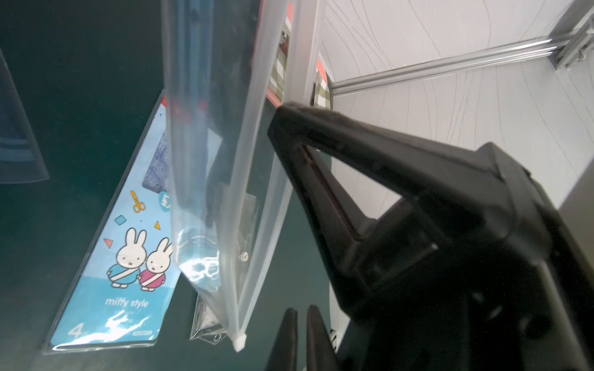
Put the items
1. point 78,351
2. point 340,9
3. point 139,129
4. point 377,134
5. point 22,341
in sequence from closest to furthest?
point 377,134 → point 22,341 → point 78,351 → point 139,129 → point 340,9

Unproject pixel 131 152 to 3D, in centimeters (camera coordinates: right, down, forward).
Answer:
(-15.0, -2.8, 22.1)

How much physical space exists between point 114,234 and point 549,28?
88.2cm

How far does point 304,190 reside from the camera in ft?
0.340

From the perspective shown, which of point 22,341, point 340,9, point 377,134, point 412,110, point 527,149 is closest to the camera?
point 377,134

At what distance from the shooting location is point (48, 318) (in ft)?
0.552

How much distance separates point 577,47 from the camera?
504 mm

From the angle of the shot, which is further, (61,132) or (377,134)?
(61,132)

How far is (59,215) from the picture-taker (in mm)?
175

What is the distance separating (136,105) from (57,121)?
0.199 ft

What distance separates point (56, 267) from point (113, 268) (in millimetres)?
35

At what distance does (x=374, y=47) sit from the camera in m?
0.634

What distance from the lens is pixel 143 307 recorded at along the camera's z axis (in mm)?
217

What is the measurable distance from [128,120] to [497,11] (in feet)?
2.309

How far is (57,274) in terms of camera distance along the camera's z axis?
0.569 feet

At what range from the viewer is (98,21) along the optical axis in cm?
20.0

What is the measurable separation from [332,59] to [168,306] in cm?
68.4

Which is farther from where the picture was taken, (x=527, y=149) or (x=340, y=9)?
(x=527, y=149)

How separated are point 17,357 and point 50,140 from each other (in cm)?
13.4

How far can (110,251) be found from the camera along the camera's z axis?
199 mm

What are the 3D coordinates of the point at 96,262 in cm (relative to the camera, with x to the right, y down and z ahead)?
(-15.8, 5.7, 19.1)

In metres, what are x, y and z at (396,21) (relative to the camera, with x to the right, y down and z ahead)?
(0.228, -0.350, 0.547)

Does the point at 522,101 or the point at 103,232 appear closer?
the point at 103,232
